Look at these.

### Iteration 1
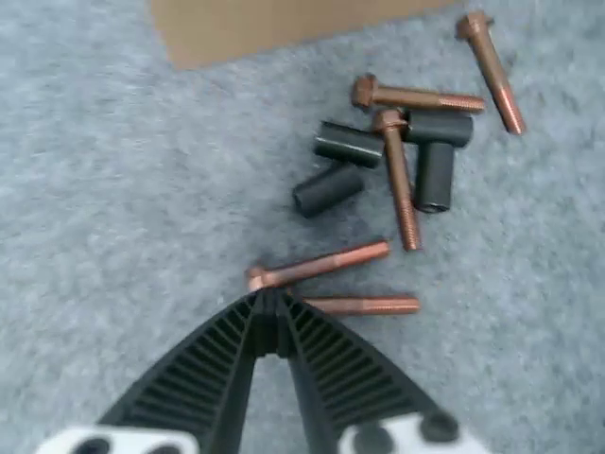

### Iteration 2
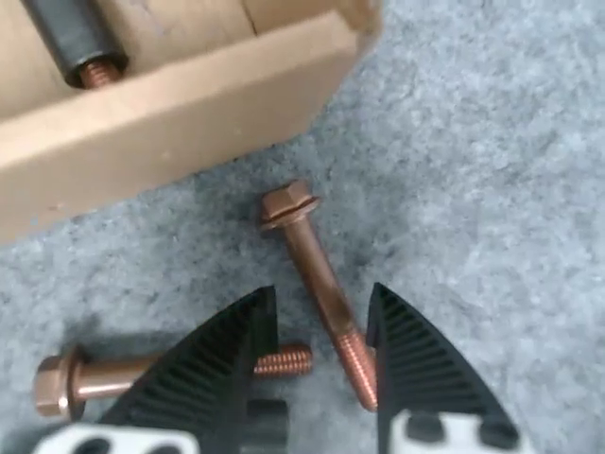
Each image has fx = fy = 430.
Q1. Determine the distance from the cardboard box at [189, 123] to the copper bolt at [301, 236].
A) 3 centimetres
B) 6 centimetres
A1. B

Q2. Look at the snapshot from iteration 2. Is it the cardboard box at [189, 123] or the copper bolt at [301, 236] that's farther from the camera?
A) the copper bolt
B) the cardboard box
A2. A

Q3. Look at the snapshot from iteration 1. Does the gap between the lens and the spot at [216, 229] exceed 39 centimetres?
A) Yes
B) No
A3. B

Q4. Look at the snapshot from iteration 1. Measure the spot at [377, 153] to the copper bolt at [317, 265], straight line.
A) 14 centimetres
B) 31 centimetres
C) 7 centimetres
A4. C

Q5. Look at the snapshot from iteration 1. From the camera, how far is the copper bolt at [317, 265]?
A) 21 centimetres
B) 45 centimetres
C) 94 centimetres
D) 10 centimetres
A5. A

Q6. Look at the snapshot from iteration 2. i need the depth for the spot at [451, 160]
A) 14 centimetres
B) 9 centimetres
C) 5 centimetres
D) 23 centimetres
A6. A

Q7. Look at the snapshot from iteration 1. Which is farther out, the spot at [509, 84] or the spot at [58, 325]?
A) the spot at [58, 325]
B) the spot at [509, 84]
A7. B

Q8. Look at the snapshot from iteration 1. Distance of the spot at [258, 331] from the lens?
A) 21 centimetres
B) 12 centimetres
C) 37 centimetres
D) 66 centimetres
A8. B

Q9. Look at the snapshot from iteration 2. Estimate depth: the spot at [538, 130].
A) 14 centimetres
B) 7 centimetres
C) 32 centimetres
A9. A

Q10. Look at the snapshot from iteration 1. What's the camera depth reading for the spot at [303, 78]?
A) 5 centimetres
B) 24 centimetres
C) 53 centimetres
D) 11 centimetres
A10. B

